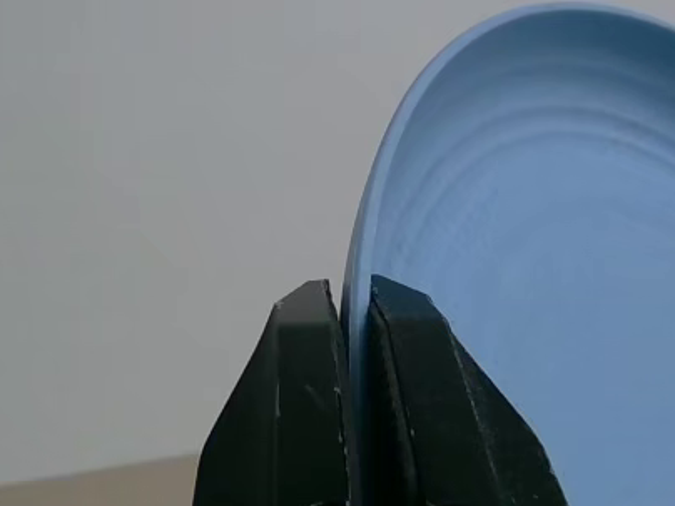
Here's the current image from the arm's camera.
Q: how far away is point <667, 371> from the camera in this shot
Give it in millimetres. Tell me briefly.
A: Along the camera's viewing axis, point <667, 371> is 150mm out.
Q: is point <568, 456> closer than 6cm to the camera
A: No.
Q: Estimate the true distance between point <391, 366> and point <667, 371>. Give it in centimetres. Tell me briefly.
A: In the real scene, point <391, 366> and point <667, 371> are separated by 10.1cm, point to point.
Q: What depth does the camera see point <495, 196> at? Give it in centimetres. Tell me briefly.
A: The z-distance from the camera to point <495, 196> is 14.4cm.
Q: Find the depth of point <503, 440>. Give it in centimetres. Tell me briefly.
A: The distance from the camera to point <503, 440> is 6.8cm.
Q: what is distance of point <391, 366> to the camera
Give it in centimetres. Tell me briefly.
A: From the viewpoint of this photo, point <391, 366> is 7.4cm away.
